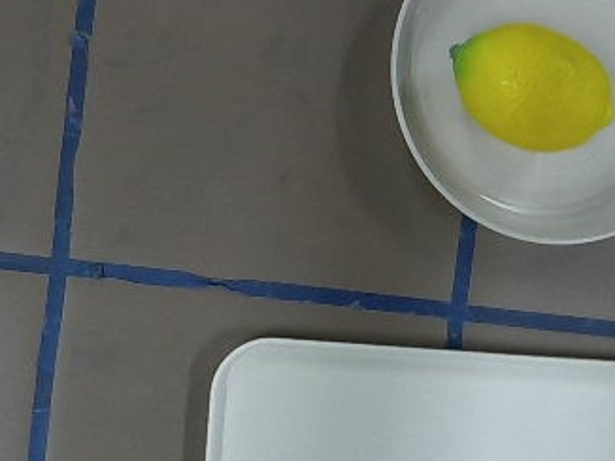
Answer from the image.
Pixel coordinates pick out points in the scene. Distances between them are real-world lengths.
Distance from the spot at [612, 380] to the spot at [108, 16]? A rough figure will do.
~0.37 m
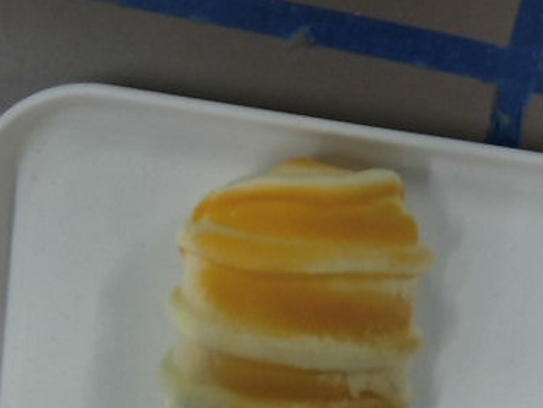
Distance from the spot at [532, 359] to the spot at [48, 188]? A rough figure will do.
~0.15 m
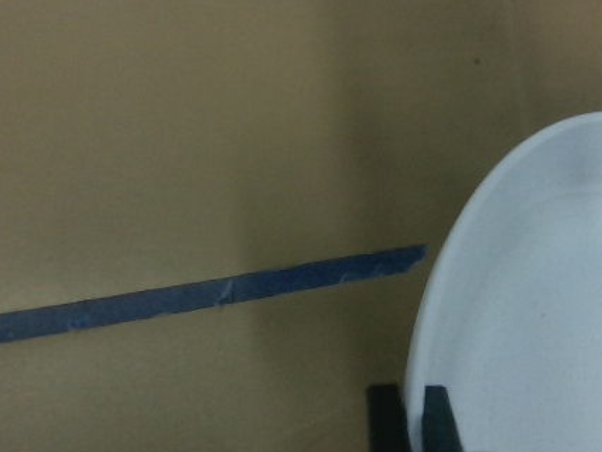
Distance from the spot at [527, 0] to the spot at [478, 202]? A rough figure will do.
~0.13 m
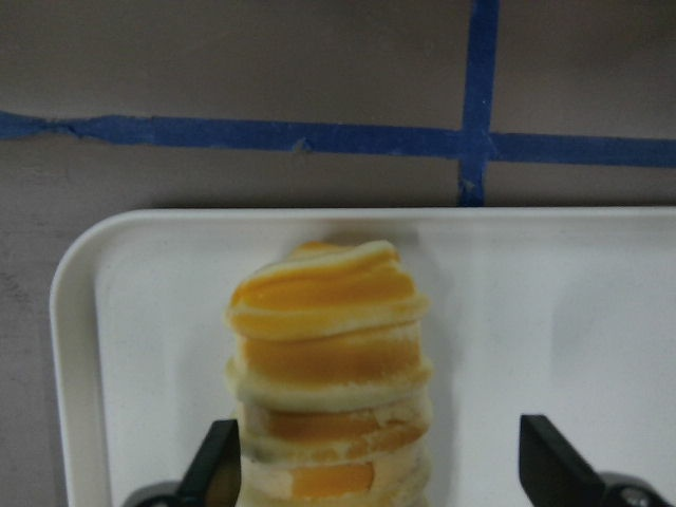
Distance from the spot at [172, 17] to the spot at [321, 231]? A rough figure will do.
~0.09 m
